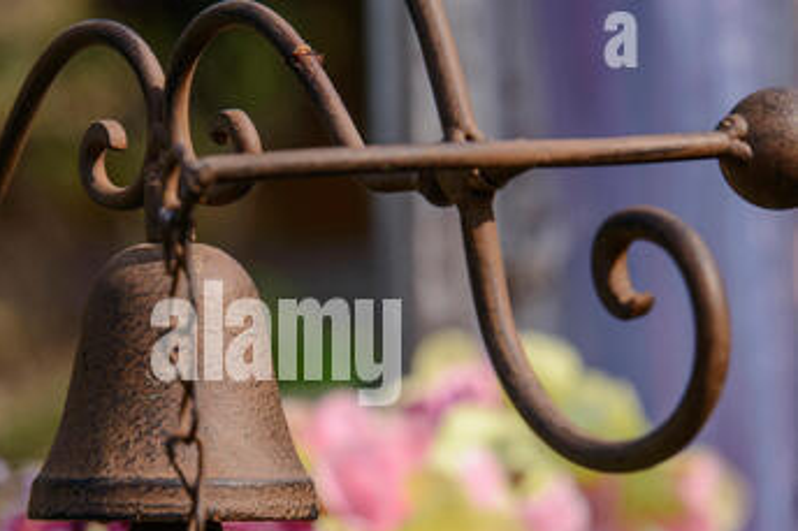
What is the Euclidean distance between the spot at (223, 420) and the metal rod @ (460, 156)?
roughly 0.112 m
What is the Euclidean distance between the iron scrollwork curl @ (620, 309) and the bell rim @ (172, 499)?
roughly 0.132 m
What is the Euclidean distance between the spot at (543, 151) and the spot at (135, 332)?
roughly 0.131 m
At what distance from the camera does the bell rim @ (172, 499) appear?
The bell rim @ (172, 499) sits about 0.600 m away.
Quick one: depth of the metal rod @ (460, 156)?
The metal rod @ (460, 156) sits about 0.578 m away.
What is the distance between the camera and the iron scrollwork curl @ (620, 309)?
It's about 0.607 m away.
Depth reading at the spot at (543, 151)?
About 0.584 m.
